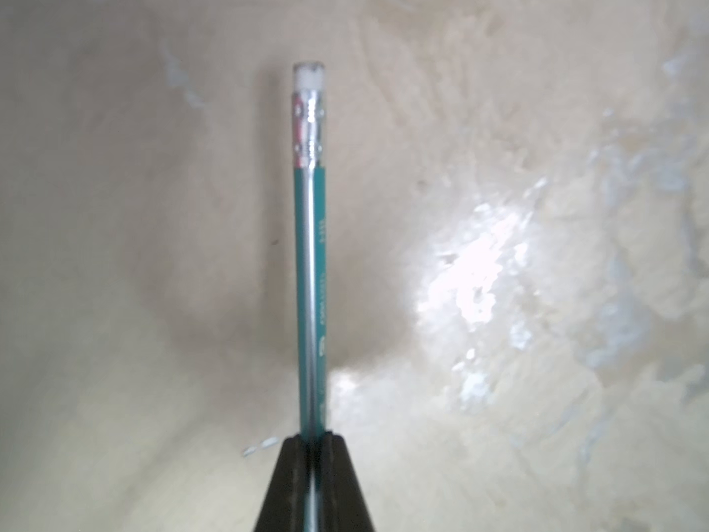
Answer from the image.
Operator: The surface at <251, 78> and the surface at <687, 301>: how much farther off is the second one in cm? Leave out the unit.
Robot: 2.3
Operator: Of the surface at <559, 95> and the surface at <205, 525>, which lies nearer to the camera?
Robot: surface at <559, 95>
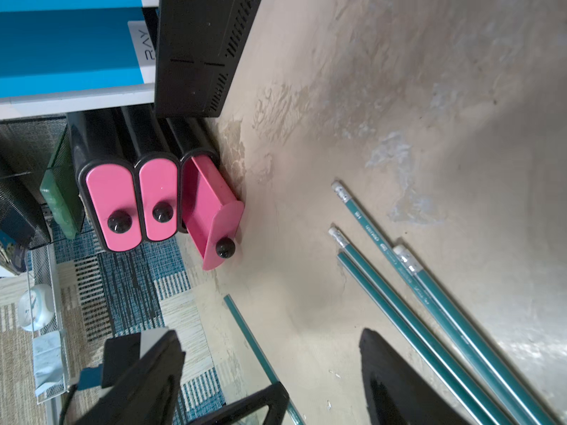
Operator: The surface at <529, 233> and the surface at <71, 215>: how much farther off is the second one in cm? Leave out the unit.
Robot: 45.7
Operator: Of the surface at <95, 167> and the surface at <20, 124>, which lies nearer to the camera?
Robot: surface at <95, 167>
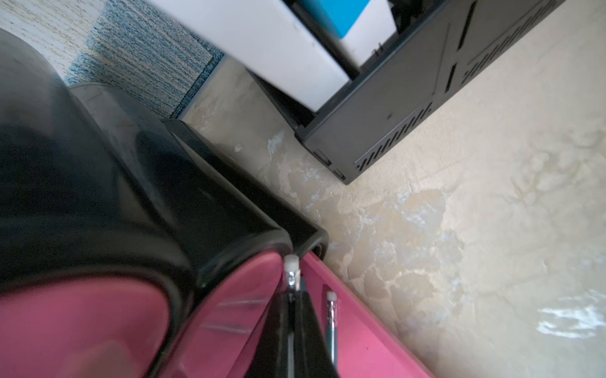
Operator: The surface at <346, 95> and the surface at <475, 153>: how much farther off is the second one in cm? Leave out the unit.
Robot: 4.7
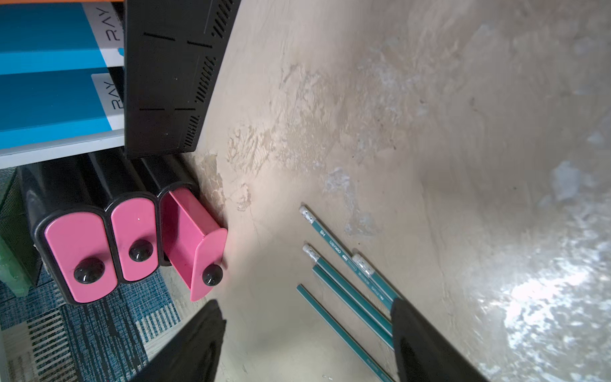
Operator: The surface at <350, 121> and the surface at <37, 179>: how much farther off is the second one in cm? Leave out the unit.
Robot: 11.8
